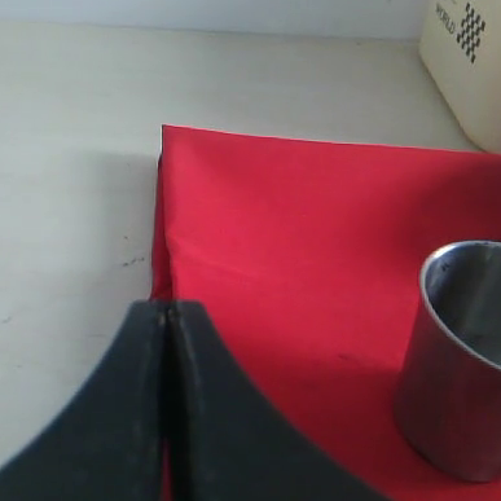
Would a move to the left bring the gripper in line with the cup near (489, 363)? No.
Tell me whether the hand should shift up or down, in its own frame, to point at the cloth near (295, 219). Down.
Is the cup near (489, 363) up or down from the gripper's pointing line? Down.
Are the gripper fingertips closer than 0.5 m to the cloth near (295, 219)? Yes.
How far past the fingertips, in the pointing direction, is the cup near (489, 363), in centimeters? 9.2 cm.
